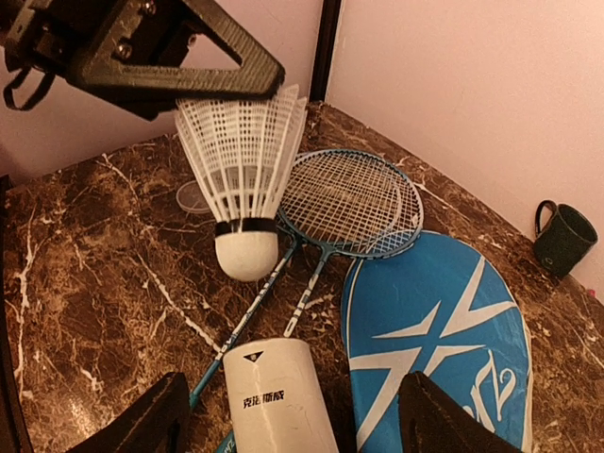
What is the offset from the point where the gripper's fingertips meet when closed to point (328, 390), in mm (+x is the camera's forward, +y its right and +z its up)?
(167, 31, -92)

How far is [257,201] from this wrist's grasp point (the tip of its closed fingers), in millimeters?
71

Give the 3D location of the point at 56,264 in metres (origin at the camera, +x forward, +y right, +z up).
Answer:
(0.311, -0.282, -0.044)

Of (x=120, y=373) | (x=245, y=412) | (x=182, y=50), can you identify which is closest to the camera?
(x=182, y=50)

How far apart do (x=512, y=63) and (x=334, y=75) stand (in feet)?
1.41

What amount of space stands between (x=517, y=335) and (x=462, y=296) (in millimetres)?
81

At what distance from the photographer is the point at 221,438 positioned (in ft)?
0.71

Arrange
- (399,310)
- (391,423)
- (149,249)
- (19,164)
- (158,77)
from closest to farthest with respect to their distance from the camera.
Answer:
(158,77)
(391,423)
(399,310)
(149,249)
(19,164)

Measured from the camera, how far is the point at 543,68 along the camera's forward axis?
0.36 meters

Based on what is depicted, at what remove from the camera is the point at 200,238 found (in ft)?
1.23

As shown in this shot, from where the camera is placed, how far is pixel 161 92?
0.11 m

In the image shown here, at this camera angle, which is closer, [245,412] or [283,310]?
[245,412]

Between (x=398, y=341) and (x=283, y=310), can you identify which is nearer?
(x=398, y=341)

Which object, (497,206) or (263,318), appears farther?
(497,206)

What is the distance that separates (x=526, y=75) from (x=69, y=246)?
71.5 centimetres

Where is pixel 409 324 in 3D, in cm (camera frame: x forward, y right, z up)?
(30.3, 11.7, -9.8)

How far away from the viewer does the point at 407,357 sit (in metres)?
0.27

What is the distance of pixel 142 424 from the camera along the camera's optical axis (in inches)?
2.50

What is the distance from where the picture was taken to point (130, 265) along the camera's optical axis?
33.1 centimetres

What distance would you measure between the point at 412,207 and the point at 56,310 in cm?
46.5

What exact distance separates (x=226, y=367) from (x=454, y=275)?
0.939 ft

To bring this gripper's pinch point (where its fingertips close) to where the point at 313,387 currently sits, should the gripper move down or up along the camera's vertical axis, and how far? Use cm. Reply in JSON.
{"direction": "down", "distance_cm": 4.9}

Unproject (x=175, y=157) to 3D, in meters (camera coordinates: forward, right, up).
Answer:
(0.499, -0.194, 0.115)

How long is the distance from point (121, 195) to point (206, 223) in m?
0.14

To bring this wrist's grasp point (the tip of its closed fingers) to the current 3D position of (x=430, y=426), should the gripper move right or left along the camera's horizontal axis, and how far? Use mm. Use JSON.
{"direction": "right", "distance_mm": 37}

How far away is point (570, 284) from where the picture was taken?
386mm

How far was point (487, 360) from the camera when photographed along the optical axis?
270mm
